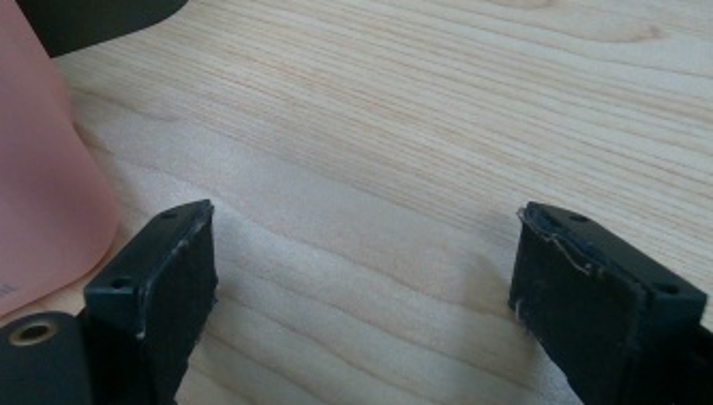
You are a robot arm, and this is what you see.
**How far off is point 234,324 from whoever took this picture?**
about 9.9 cm

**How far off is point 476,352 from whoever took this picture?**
about 10.0 cm

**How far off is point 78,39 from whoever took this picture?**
about 13.5 cm

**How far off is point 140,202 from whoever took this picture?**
about 11.2 cm

